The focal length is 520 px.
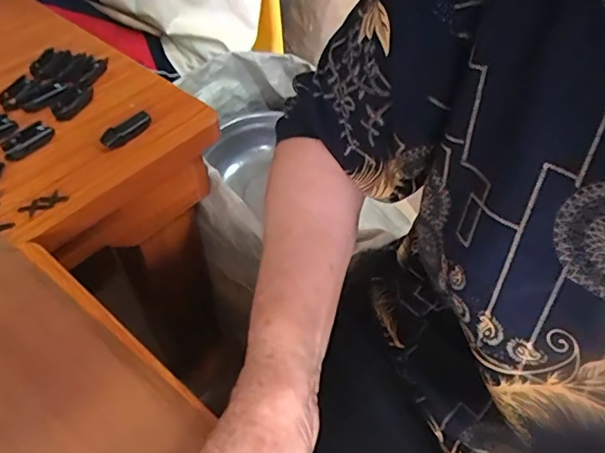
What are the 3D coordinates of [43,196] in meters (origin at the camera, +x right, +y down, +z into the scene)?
(-0.226, -0.026, 0.457)

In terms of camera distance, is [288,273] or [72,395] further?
[72,395]

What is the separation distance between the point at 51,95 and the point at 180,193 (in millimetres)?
164

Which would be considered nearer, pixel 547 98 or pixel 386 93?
pixel 547 98

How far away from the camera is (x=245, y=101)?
815 millimetres

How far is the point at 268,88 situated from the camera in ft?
2.712

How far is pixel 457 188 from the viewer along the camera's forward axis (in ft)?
1.003

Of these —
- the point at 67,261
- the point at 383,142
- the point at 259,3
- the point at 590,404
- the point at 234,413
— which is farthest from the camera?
the point at 259,3

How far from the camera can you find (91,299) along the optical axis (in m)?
0.395

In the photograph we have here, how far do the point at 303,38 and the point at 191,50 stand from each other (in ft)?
2.093

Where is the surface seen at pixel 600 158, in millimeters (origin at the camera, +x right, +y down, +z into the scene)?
(126, -29, 222)

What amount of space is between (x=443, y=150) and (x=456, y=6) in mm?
78

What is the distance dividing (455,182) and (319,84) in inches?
4.92

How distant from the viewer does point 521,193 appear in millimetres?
260

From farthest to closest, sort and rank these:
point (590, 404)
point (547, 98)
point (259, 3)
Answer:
point (259, 3) → point (590, 404) → point (547, 98)

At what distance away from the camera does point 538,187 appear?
0.249m

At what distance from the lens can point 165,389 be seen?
350mm

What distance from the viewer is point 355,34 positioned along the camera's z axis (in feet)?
1.076

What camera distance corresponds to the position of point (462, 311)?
0.321m

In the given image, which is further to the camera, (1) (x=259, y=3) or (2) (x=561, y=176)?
(1) (x=259, y=3)

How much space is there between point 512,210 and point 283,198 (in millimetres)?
149

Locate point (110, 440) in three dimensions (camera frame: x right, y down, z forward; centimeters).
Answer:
(-12.0, 13.3, 32.6)

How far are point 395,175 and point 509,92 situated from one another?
5.87 inches
